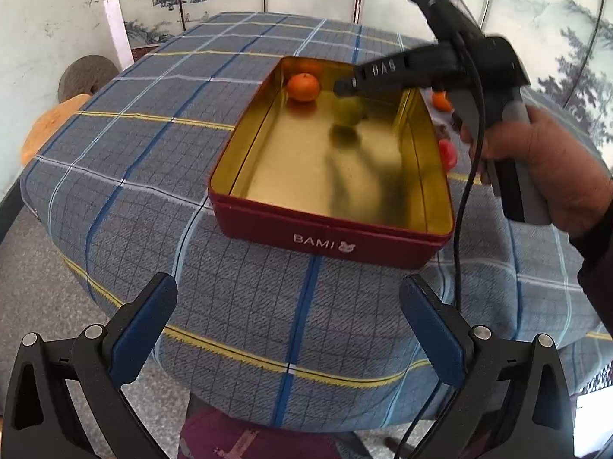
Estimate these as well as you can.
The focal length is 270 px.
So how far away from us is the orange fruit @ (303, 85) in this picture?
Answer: 30.0 centimetres
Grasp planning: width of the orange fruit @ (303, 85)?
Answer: 4.2 centimetres
